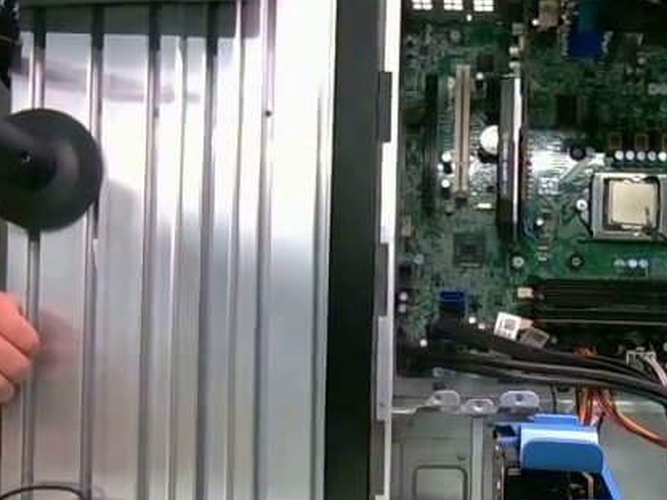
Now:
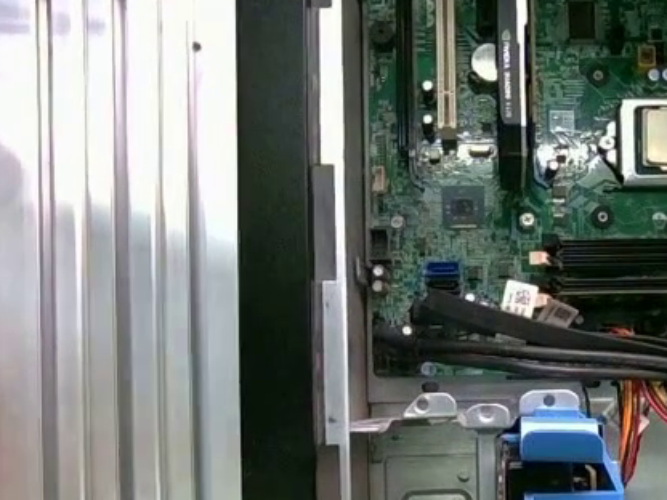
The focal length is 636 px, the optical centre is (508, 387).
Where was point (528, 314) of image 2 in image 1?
[513, 337]
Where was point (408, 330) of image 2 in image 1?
[424, 343]
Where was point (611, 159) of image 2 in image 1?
[584, 217]
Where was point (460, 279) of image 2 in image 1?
[465, 305]
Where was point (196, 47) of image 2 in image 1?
[267, 113]
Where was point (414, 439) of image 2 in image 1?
[424, 425]
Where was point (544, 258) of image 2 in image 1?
[529, 293]
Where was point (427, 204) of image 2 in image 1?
[442, 246]
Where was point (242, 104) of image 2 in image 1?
[334, 205]
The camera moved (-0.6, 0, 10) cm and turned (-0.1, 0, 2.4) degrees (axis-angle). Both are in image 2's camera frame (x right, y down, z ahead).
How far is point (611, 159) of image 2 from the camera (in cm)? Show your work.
In image 1: (584, 217)
Lens distortion: small
Without the rotation = (584, 217) rotated by (0.1, 0, -2.4) degrees = (577, 213)
Disparity in y = 213 - 159 = 54 px
Pixels from centre = 213 - 387 = -174 px
Depth = (focal length · move down - pixels from centre · move ahead) / disparity = (636 · 0 - (-174) · 10) / 54 = (0 - (-1740)) / 54 = 1740 / 54 = 32.2 cm
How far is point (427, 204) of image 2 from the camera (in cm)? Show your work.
In image 1: (442, 246)
Lens distortion: small
Without the rotation = (442, 246) rotated by (0.1, 0, -2.4) degrees = (436, 248)
Disparity in y = 248 - 204 = 44 px
Pixels from centre = 248 - 387 = -139 px
Depth = (focal length · move down - pixels from centre · move ahead) / disparity = (636 · 0 - (-139) · 10) / 44 = (0 - (-1390)) / 44 = 1390 / 44 = 31.6 cm
